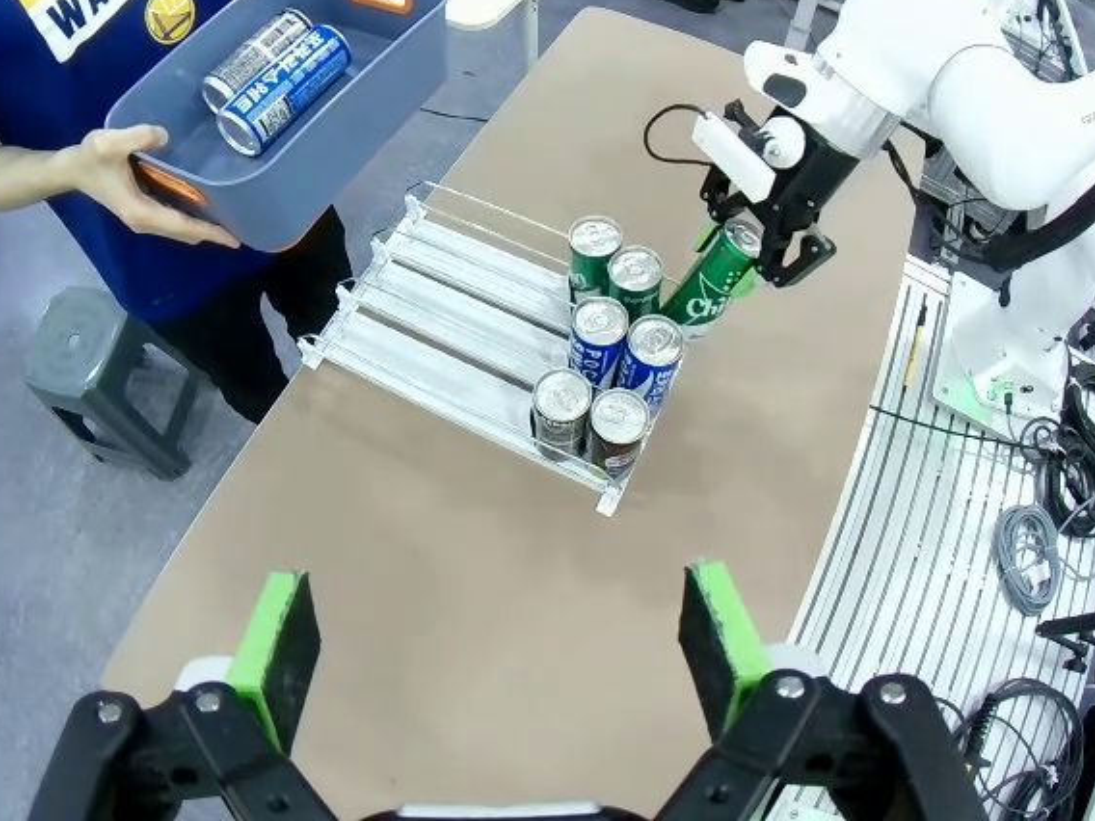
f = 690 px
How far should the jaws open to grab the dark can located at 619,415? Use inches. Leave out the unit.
1.9
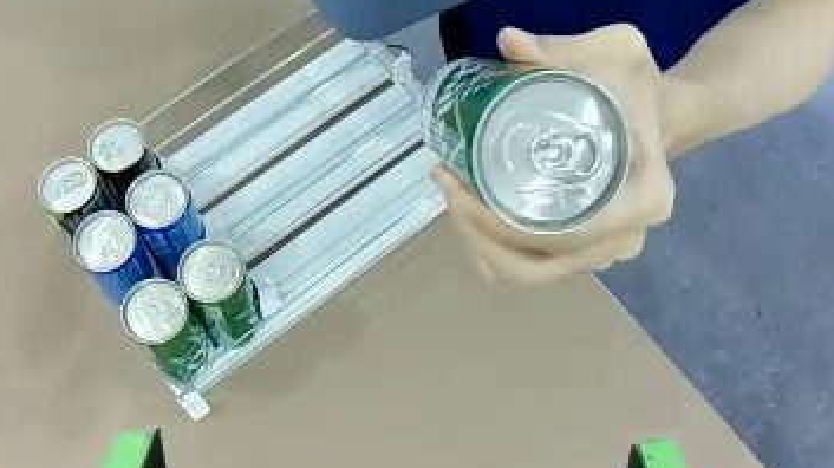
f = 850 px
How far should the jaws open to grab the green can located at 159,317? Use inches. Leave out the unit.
1.8
